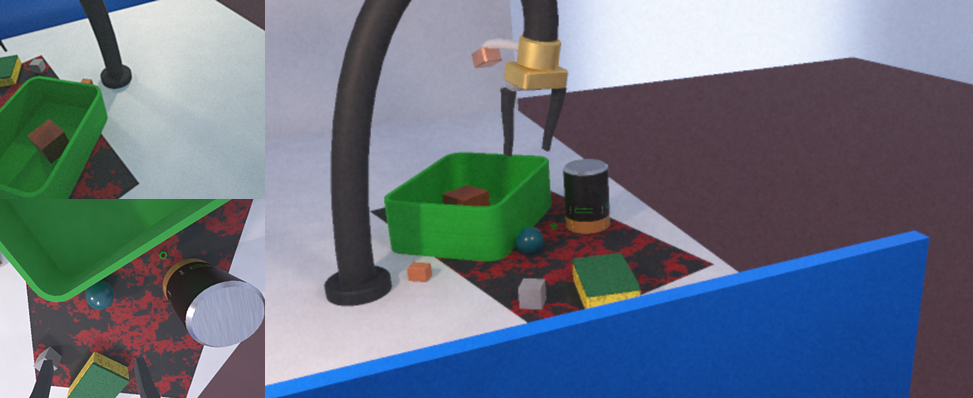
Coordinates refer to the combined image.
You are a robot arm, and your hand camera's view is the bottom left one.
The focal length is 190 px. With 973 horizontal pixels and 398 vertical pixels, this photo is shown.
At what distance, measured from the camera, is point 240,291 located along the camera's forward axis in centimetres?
18.9

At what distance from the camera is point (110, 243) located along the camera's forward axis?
0.263 m

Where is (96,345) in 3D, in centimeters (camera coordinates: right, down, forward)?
(-6.7, 8.6, 33.4)

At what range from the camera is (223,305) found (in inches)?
7.62

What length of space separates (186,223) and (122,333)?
0.672ft

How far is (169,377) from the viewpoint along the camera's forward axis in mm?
375

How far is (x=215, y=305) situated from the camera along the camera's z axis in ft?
0.632

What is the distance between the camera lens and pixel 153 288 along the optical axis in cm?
29.9

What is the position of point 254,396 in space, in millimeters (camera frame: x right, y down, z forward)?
(903, 750, 1614)

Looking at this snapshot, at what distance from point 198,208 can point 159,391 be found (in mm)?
335

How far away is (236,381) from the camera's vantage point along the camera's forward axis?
1.537 m

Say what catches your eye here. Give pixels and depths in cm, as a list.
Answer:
- can (213, 302): 19.2 cm
- block (48, 355): 31.0 cm
- ball (100, 295): 25.1 cm
- sponge (97, 385): 32.5 cm
- nut (160, 253): 27.4 cm
- bin (95, 214): 24.6 cm

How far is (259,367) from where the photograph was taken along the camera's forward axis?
1.498 m
